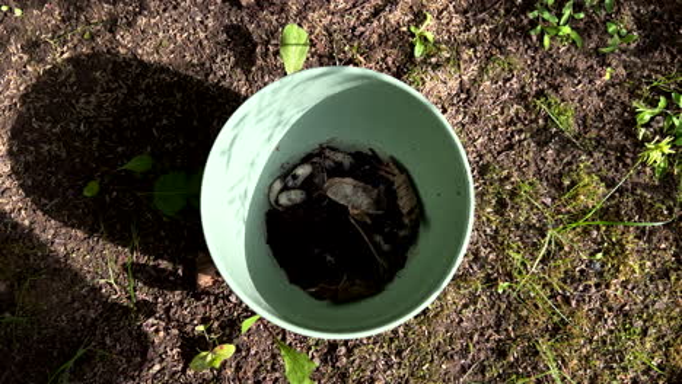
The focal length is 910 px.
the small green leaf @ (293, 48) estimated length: 5.8 cm.
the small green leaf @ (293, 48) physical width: 3.5 cm.
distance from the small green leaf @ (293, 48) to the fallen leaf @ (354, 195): 19.2 cm.
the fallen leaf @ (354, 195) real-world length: 7.3 cm.
